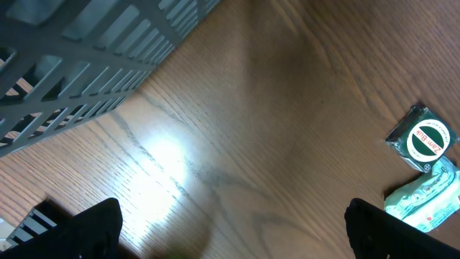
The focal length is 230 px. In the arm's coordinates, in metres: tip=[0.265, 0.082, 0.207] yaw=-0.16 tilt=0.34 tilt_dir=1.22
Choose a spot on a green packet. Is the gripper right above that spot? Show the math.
Green packet: at (422, 137)
Where the gripper would land: (220, 136)
Error right in the image ≈ 0.259 m
Error up in the image ≈ 0.002 m
Image right, in the arm's axes = (cos(yaw), sin(yaw)) = (cos(-0.16), sin(-0.16)) = (0.987, -0.159)
Image up, in the arm's axes = (-sin(yaw), cos(yaw)) = (0.159, 0.987)
Move = error right × image right + error up × image up = 0.259 × (0.987, -0.159) + 0.002 × (0.159, 0.987) = (0.256, -0.039) m
Goal = tip + move = (0.265, 0.082) + (0.256, -0.039) = (0.521, 0.043) m
Length of the move = √(0.256² + (-0.039)²) = 0.259 m
Lined up (within 0.02 m)? 0.259 ≥ 0.02, so no
